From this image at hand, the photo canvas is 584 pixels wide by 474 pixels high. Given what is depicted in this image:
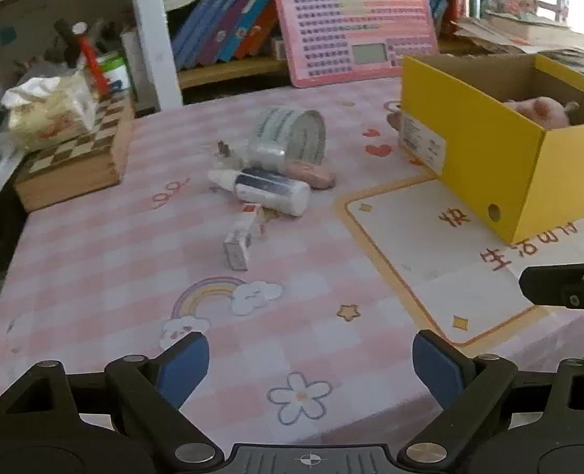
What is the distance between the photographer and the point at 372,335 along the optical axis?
0.888ft

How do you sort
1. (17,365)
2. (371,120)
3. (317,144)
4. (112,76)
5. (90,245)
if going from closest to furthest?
1. (17,365)
2. (90,245)
3. (317,144)
4. (371,120)
5. (112,76)

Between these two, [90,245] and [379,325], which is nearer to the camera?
[379,325]

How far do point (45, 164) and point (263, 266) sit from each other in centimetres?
33.9

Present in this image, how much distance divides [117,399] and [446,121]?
38.3 centimetres

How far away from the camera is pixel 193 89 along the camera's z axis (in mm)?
692

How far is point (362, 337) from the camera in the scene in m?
0.27

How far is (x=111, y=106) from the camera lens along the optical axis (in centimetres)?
57.1

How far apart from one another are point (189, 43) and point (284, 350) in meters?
0.63

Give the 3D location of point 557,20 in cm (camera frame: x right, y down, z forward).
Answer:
(67.2, -56.5, 72.8)

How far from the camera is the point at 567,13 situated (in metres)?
0.71

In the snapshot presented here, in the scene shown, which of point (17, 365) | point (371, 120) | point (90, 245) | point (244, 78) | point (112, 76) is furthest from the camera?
point (244, 78)

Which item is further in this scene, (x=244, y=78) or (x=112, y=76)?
(x=244, y=78)

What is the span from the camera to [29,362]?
26.7cm

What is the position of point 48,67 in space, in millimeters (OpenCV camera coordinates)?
(-451, -311, 577)

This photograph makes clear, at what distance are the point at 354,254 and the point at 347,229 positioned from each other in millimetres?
35

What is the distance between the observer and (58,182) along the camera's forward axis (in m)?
0.44

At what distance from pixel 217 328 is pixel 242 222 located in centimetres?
9.4

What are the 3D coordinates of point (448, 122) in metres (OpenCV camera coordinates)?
(0.158, -0.118, 0.366)

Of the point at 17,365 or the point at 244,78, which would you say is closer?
the point at 17,365

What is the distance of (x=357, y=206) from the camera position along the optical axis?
0.39 metres

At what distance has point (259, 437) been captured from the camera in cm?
21.9

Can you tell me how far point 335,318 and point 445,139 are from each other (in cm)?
22.8
